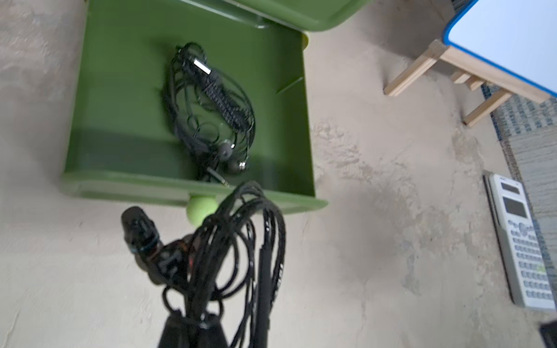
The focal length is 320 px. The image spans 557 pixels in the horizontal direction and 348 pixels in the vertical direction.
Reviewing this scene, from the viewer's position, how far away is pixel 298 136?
29.8cm

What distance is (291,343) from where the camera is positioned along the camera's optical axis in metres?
0.29

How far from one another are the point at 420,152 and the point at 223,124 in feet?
1.01

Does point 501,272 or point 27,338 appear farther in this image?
point 501,272

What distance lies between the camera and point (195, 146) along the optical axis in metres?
0.25

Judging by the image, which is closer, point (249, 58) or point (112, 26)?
point (112, 26)

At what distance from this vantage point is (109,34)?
0.23 m

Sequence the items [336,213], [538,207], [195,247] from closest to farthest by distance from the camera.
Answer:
[195,247] < [336,213] < [538,207]

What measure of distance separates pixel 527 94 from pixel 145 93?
50.6 centimetres

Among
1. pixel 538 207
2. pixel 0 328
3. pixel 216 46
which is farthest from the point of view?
pixel 538 207

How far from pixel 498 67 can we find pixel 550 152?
28.4cm

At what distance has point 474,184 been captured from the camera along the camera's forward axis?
1.819 feet

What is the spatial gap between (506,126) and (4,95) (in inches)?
30.98

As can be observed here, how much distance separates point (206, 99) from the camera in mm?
279

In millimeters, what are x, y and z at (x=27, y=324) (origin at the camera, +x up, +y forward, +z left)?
(-88, 168, 154)

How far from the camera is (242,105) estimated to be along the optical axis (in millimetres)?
305

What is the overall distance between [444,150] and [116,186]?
1.580 ft

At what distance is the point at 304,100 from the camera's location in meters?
0.30

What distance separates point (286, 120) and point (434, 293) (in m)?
0.27

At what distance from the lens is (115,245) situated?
21.1 centimetres

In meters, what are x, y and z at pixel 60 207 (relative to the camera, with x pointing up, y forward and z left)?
(-0.023, 0.192, 0.151)

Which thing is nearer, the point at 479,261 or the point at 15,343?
the point at 15,343

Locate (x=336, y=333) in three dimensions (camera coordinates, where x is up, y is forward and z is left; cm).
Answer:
(-13.5, 32.4, -4.7)
